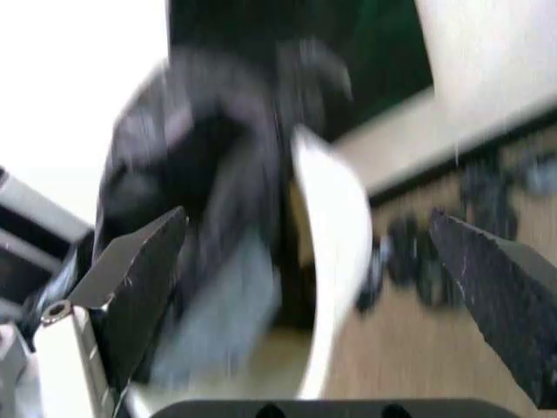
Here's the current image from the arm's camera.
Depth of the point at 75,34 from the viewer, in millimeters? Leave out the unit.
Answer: 385
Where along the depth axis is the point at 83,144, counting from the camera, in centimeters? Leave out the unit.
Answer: 49.8
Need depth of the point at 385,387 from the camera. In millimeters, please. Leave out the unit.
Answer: 483
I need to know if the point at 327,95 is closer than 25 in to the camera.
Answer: yes
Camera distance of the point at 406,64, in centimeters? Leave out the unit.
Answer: 36.8
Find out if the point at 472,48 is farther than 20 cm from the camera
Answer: yes
